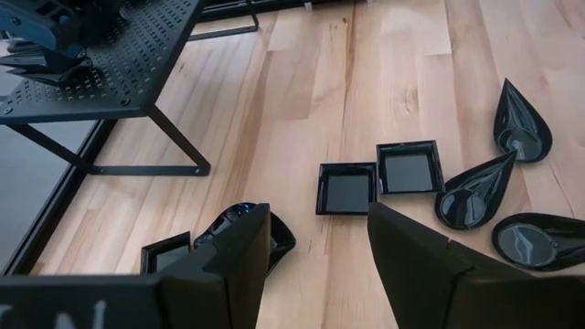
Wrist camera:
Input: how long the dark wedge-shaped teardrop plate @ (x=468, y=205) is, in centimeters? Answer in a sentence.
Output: Measured end to end, the dark wedge-shaped teardrop plate @ (x=468, y=205) is approximately 7.2 centimetres.
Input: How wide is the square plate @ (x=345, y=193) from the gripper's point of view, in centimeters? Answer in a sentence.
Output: The span of the square plate @ (x=345, y=193) from edge to edge is 6.0 centimetres.
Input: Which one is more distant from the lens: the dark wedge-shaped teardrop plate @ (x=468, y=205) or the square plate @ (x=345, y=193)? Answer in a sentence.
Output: Of the pair the dark wedge-shaped teardrop plate @ (x=468, y=205) and the square plate @ (x=345, y=193), the one farther out is the square plate.
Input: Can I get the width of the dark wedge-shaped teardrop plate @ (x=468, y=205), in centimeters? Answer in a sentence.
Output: The width across the dark wedge-shaped teardrop plate @ (x=468, y=205) works out to 4.7 centimetres.
